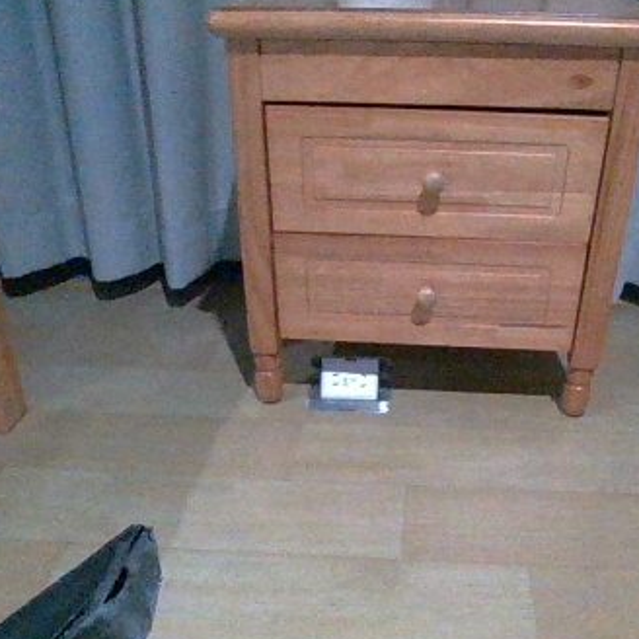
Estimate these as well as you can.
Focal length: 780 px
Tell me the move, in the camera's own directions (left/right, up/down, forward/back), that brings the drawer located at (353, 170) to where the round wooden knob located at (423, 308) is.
right: 81 mm / down: 146 mm / forward: 81 mm
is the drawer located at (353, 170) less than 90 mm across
no
